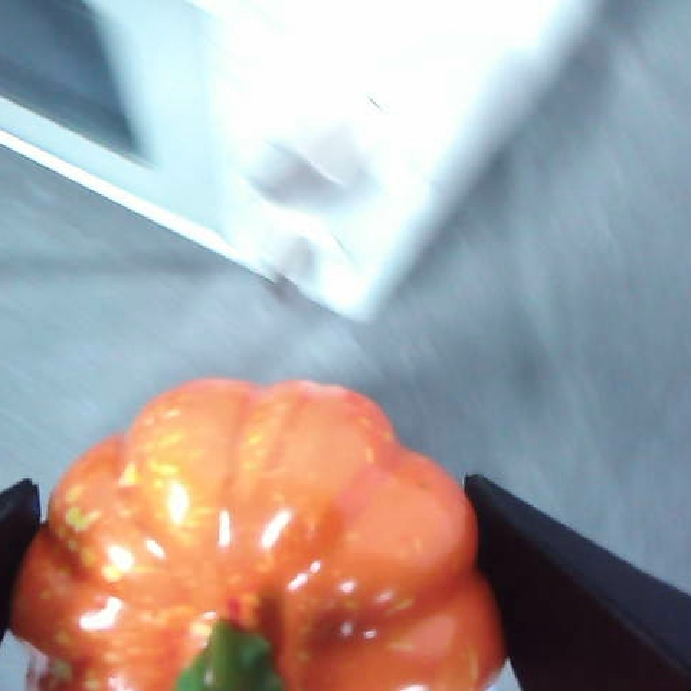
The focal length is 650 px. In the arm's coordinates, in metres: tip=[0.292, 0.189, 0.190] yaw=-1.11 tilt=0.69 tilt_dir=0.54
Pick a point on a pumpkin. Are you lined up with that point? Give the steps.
Pumpkin: at (259, 553)
Where the gripper would land if lowered vertically: (255, 499)
Error right in the image ≈ 0.003 m
Error up in the image ≈ -0.010 m
Image right, in the arm's axes = (cos(yaw), sin(yaw)) = (cos(-1.11), sin(-1.11)) = (0.445, -0.896)
Image up, in the arm's axes = (-sin(yaw), cos(yaw)) = (0.896, 0.445)
Move = error right × image right + error up × image up = 0.003 × (0.445, -0.896) + (-0.010) × (0.896, 0.445) = (-0.008, -0.007) m
New position = tip + move = (0.292, 0.189) + (-0.008, -0.007) = (0.284, 0.182) m
Distance to move = √((-0.008)² + (-0.007)²) = 0.011 m
Lined up (within 0.02 m)? 0.011 < 0.02, so yes
